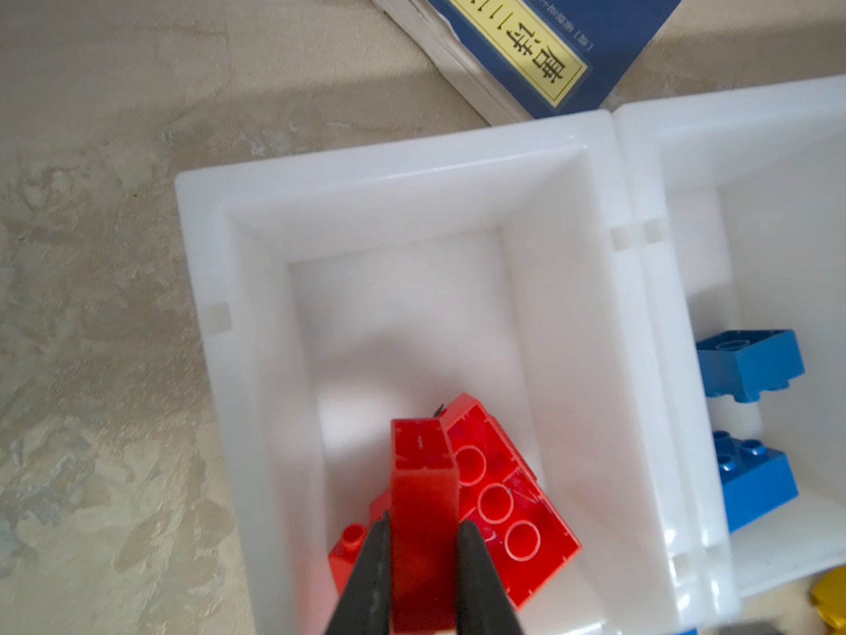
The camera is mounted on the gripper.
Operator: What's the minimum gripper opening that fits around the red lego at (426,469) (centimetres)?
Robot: 1.5
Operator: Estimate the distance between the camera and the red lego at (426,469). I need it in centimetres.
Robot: 8.8
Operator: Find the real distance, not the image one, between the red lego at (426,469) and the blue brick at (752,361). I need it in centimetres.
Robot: 15.9
